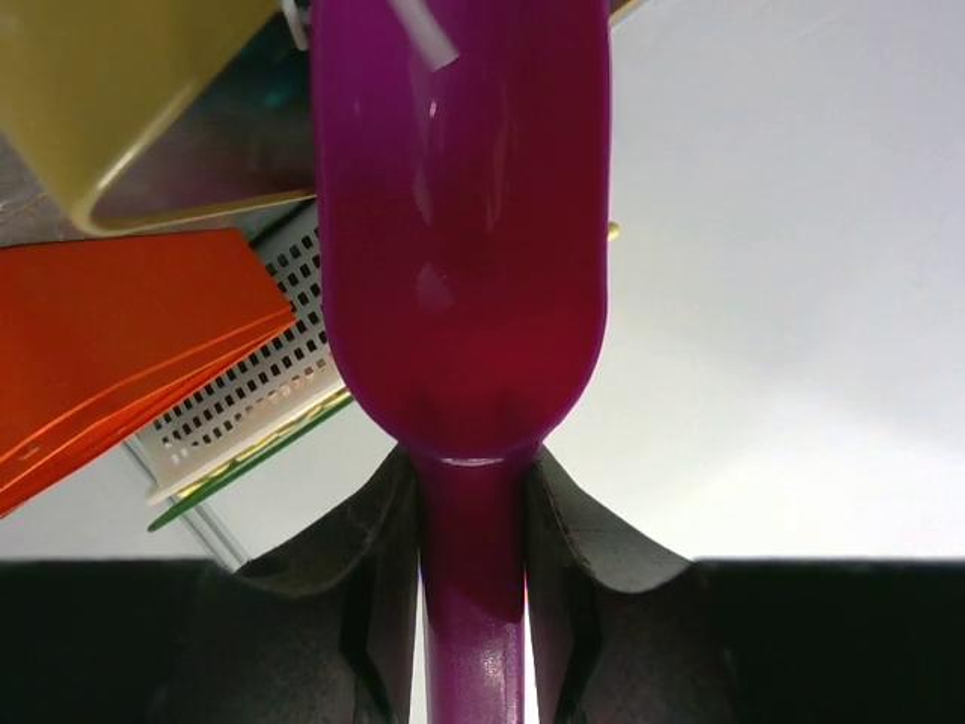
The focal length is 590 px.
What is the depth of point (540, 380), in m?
0.12
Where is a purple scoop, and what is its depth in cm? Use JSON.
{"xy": [463, 109], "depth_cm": 10.4}
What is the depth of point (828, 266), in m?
0.50
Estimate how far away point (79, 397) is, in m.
0.18
